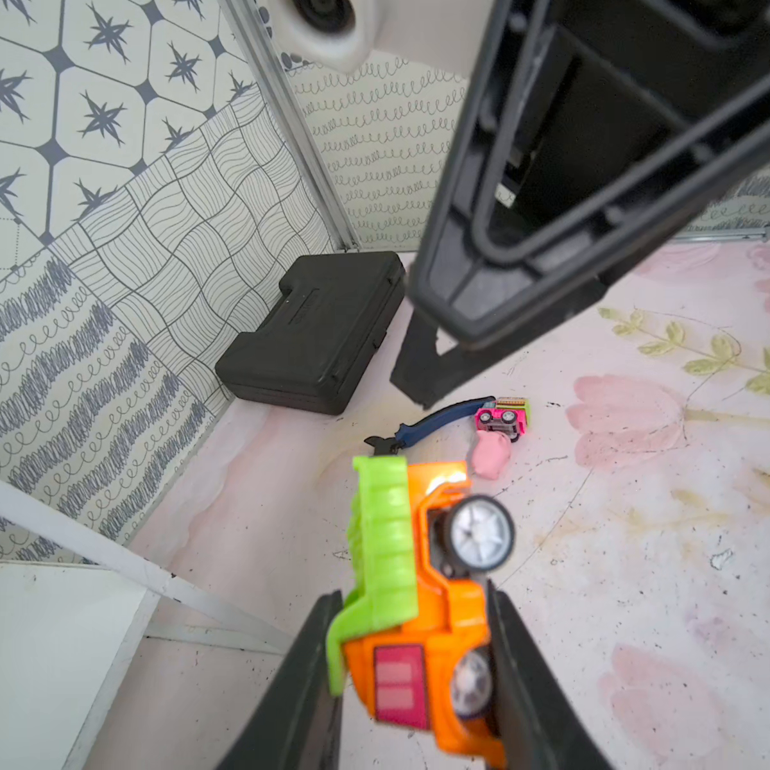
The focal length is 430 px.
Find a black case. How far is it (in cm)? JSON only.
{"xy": [298, 364], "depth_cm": 51.1}
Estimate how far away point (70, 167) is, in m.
0.46
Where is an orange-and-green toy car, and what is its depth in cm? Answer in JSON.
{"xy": [430, 533], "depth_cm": 8.6}
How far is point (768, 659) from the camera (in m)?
0.27
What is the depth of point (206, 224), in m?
0.59
